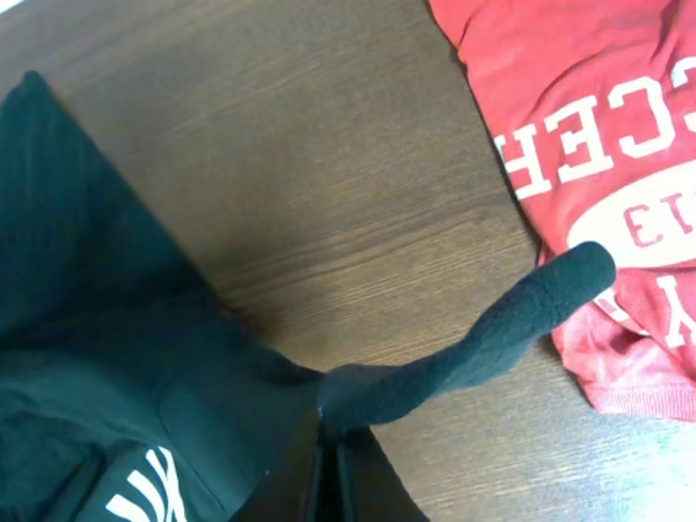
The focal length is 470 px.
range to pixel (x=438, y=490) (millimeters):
321
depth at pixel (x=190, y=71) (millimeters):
436
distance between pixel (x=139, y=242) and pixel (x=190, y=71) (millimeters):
168
